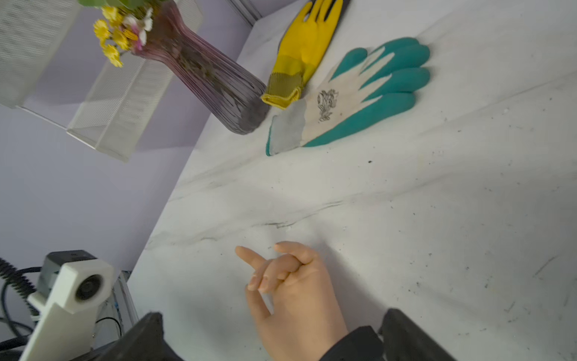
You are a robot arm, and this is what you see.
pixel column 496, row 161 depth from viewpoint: 21.4 cm.
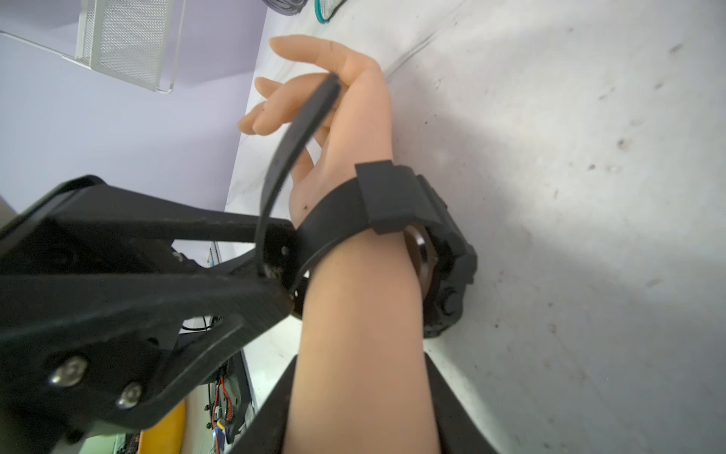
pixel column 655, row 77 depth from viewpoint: 7.0 cm.
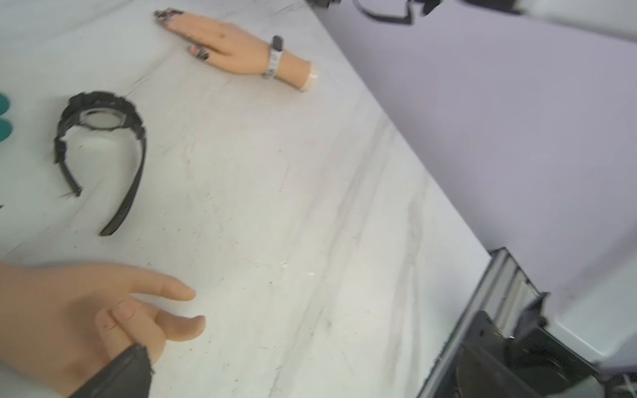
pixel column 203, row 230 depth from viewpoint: 33.7 cm.
